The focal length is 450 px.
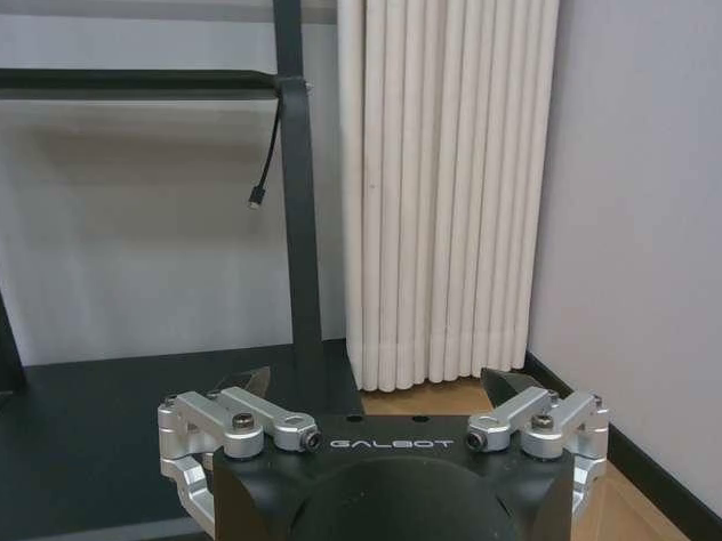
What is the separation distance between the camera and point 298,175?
0.601 meters

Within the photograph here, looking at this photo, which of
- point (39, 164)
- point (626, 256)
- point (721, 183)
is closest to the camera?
point (721, 183)

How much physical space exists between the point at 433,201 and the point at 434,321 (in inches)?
9.16

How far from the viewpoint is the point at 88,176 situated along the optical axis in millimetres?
797

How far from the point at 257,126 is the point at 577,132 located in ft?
1.865

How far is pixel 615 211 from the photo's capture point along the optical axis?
0.705 metres

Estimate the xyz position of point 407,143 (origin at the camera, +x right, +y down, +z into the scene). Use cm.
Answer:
(7.7, -21.4, 75.3)

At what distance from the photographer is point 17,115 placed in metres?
0.742

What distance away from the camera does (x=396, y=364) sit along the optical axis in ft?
2.877

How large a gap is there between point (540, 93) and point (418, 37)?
240 millimetres

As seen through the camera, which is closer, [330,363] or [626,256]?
[626,256]

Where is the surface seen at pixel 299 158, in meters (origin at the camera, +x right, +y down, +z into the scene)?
(-0.082, -0.150, 0.598)

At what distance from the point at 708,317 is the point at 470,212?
385 millimetres

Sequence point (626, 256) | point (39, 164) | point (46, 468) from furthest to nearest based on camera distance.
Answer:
point (39, 164) → point (626, 256) → point (46, 468)

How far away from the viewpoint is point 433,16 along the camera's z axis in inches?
27.79

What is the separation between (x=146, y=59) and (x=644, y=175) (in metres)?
0.818

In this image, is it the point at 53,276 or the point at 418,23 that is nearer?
the point at 418,23

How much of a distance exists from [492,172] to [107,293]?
2.528 ft

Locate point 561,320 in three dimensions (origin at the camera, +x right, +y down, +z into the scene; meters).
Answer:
(0.382, 0.095, 0.855)

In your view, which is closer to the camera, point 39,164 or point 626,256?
point 626,256

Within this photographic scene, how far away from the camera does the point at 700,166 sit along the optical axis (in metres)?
0.567

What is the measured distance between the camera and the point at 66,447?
64.1 centimetres

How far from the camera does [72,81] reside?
1.606 ft
